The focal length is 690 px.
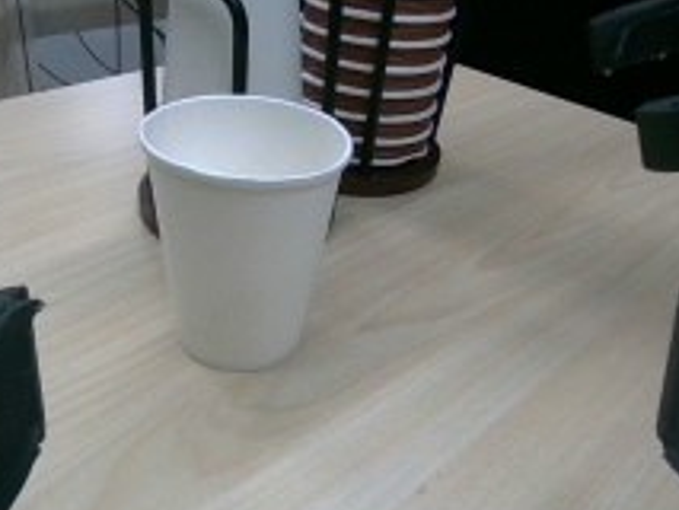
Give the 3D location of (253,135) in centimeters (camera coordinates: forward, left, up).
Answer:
(27.8, 3.5, 4.8)

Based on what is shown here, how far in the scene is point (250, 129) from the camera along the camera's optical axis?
0.277 metres

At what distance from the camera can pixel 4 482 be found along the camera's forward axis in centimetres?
7.7

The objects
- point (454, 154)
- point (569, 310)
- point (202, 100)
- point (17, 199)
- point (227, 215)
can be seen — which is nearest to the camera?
point (227, 215)

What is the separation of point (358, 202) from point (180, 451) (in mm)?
204

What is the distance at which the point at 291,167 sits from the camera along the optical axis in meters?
0.276

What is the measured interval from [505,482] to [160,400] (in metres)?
0.127

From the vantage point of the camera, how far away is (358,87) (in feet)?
1.258

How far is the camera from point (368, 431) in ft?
0.835

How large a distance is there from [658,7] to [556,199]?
0.145 meters

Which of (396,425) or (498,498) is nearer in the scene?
(498,498)

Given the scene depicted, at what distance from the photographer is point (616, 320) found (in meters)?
0.332

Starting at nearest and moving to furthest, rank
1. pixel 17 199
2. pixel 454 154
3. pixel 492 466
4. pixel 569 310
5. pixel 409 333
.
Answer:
pixel 492 466 < pixel 409 333 < pixel 569 310 < pixel 17 199 < pixel 454 154

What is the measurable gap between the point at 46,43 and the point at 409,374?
1981 mm

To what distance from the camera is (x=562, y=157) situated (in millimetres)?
484

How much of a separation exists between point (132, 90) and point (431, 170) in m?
0.242

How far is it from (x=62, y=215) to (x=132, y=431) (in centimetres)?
16.1

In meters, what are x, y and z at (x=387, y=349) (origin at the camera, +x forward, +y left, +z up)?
(0.295, -0.020, -0.040)

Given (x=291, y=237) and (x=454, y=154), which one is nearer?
(x=291, y=237)

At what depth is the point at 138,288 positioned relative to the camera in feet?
1.019

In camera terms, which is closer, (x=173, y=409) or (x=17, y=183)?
(x=173, y=409)

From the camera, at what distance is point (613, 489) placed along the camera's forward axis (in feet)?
0.807

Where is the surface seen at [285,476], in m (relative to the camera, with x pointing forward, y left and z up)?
(0.233, 0.019, -0.075)
